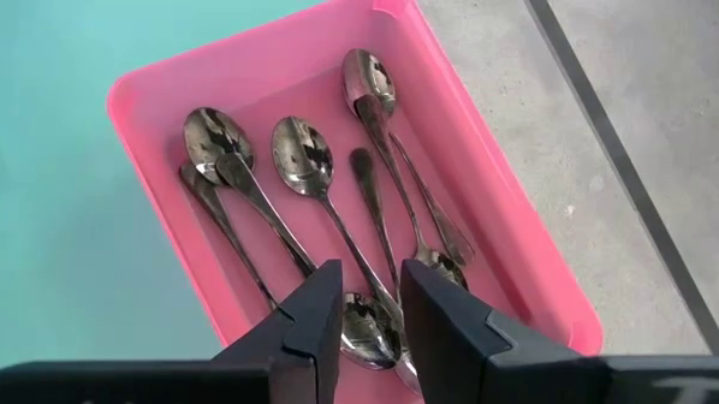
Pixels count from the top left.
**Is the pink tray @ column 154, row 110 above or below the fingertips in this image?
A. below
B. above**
B

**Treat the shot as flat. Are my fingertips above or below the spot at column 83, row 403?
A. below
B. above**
B

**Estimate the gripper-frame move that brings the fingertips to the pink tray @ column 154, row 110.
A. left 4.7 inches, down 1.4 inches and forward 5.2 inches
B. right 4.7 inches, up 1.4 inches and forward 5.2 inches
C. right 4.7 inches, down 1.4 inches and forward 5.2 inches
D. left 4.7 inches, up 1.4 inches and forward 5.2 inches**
D

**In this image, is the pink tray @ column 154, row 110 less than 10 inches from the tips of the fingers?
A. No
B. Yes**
B

